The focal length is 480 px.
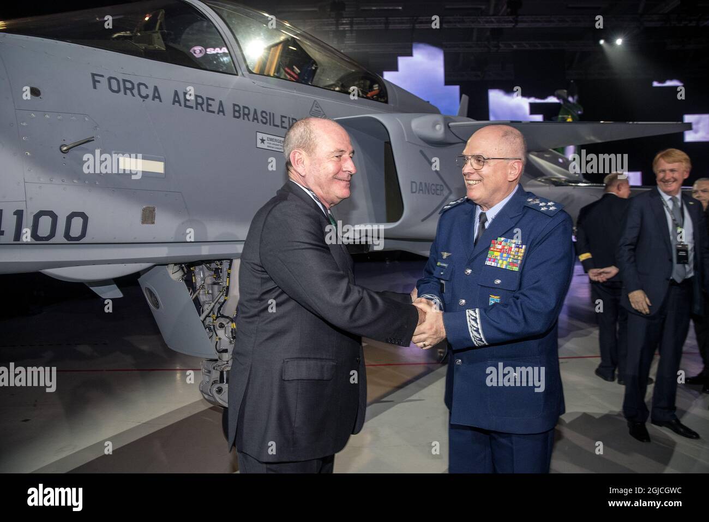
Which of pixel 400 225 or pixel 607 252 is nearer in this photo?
pixel 400 225

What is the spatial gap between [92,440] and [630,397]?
379 centimetres

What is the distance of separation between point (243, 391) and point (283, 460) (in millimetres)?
270

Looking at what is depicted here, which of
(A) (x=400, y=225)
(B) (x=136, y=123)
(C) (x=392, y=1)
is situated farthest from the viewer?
(C) (x=392, y=1)

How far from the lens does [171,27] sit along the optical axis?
10.3 feet

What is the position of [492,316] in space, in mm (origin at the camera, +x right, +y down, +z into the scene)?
(482, 193, 1670)

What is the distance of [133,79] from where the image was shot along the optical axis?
261 cm

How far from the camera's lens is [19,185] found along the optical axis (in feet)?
7.19

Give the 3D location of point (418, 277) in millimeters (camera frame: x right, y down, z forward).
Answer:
(1645, 416, 12391)

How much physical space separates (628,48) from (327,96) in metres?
15.1

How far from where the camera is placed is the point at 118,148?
2496mm

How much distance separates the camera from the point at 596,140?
5195 mm

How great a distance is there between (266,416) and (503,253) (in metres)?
1.03

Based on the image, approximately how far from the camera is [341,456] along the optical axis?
3.11 meters

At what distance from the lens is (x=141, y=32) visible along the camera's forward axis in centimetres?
301

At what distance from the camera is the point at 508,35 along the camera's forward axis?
17.0m

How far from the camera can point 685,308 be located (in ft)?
11.0

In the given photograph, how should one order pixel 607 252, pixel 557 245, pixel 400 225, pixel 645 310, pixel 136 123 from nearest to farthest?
pixel 557 245 < pixel 136 123 < pixel 645 310 < pixel 400 225 < pixel 607 252

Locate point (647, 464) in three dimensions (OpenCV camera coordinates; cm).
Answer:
(183, 127, 299)

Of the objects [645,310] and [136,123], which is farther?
[645,310]

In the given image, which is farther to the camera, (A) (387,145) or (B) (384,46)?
(B) (384,46)

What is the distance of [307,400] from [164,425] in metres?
2.48

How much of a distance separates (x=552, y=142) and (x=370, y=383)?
314 cm
